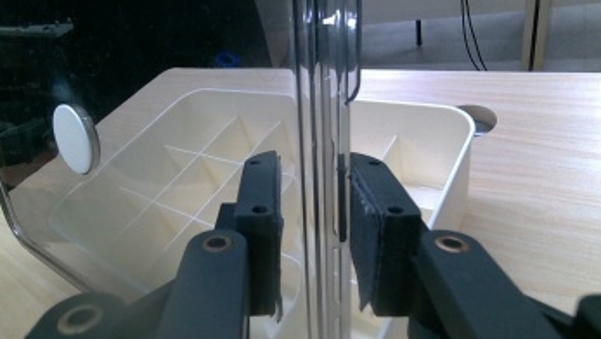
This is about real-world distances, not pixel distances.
the spot at pixel (x=187, y=63) / the spot at pixel (x=402, y=113) distance = 0.167 m
camera-to-spot at pixel (x=402, y=113) distance = 0.279 m
measured distance the spot at pixel (x=231, y=218) to the spot at pixel (x=224, y=23) = 0.093 m
depth margin the spot at pixel (x=187, y=63) over the spot at pixel (x=236, y=249) = 0.099 m
